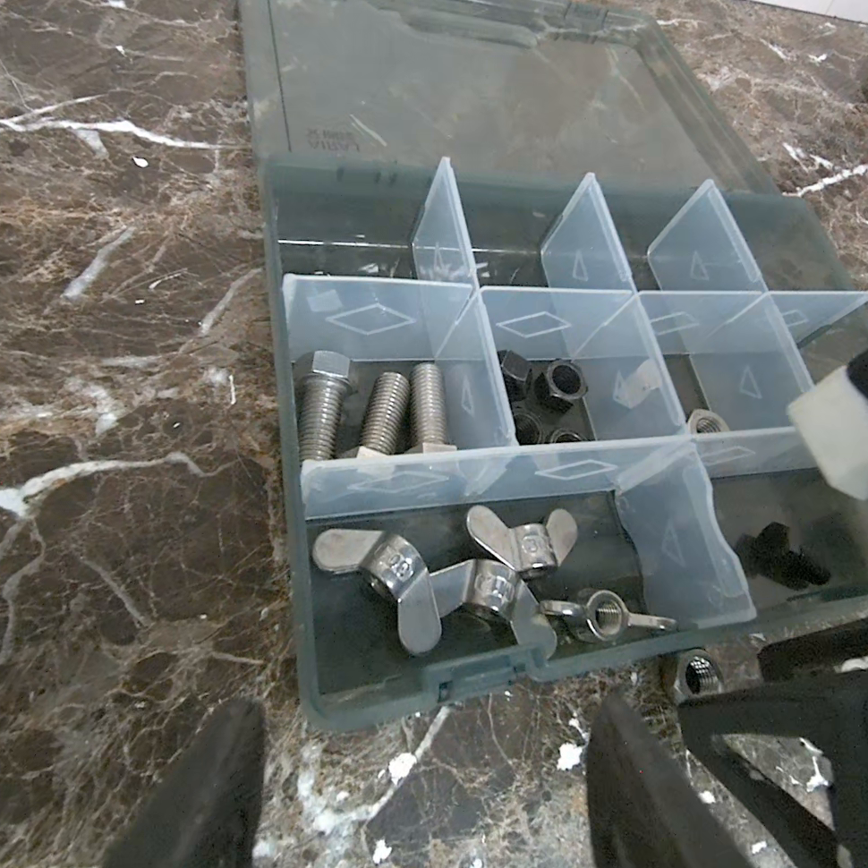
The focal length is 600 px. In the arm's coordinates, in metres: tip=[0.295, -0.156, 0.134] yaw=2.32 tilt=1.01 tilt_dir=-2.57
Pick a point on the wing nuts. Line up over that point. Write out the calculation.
Wing nuts: pixel (455, 582)
Going straight down, the gripper lands at: (312, 753)
Offset right in the image ≈ 0.047 m
Offset up in the image ≈ 0.052 m
Image right, in the arm's axes = (cos(yaw), sin(yaw)) = (cos(2.32), sin(2.32)) = (-0.681, 0.732)
Image up, in the arm's axes = (-sin(yaw), cos(yaw)) = (-0.732, -0.681)
Move = offset right × image right + offset up × image up = 0.047 × (-0.681, 0.732) + 0.052 × (-0.732, -0.681) = (-0.070, -0.001) m
Goal = tip + move = (0.295, -0.156) + (-0.070, -0.001) = (0.225, -0.157) m
Length of the move = √((-0.070)² + (-0.001)²) = 0.070 m
Lined up before moving (within 0.02 m)? 0.070 ≥ 0.02, so no
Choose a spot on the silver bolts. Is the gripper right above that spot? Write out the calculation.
Silver bolts: pixel (379, 414)
Going straight down, the gripper lands at: (312, 753)
Offset right in the image ≈ 0.015 m
Offset up in the image ≈ 0.110 m
Image right, in the arm's axes = (cos(yaw), sin(yaw)) = (cos(2.32), sin(2.32)) = (-0.681, 0.732)
Image up, in the arm's axes = (-sin(yaw), cos(yaw)) = (-0.732, -0.681)
Move = offset right × image right + offset up × image up = 0.015 × (-0.681, 0.732) + 0.110 × (-0.732, -0.681) = (-0.091, -0.064) m
Goal = tip + move = (0.295, -0.156) + (-0.091, -0.064) = (0.204, -0.220) m
Length of the move = √((-0.091)² + (-0.064)²) = 0.111 m
Lined up (within 0.02 m)? 0.111 ≥ 0.02, so no
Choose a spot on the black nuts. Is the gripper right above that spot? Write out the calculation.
Black nuts: pixel (548, 387)
Going straight down, the gripper lands at: (312, 753)
Offset right in the image ≈ 0.095 m
Offset up in the image ≈ 0.137 m
Image right, in the arm's axes = (cos(yaw), sin(yaw)) = (cos(2.32), sin(2.32)) = (-0.681, 0.732)
Image up, in the arm's axes = (-sin(yaw), cos(yaw)) = (-0.732, -0.681)
Move = offset right × image right + offset up × image up = 0.095 × (-0.681, 0.732) + 0.137 × (-0.732, -0.681) = (-0.165, -0.024) m
Goal = tip + move = (0.295, -0.156) + (-0.165, -0.024) = (0.130, -0.180) m
Length of the move = √((-0.165)² + (-0.024)²) = 0.167 m
Lined up (within 0.02 m)? 0.167 ≥ 0.02, so no
